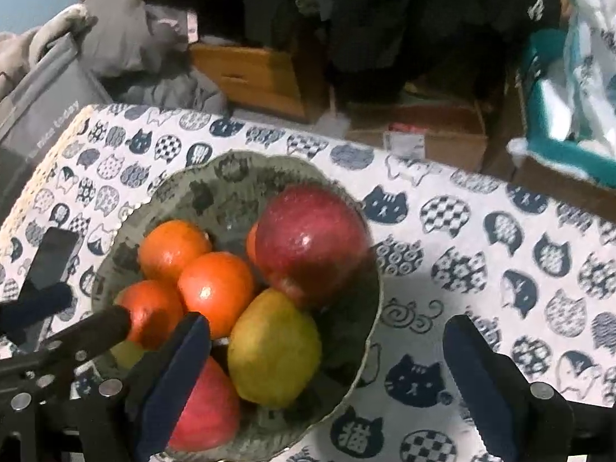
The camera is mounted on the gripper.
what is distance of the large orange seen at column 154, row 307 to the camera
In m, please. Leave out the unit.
0.193

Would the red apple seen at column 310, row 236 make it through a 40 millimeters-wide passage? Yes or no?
No

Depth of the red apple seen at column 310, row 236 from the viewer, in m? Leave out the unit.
0.191

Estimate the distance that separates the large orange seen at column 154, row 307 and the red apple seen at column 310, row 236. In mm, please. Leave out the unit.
107

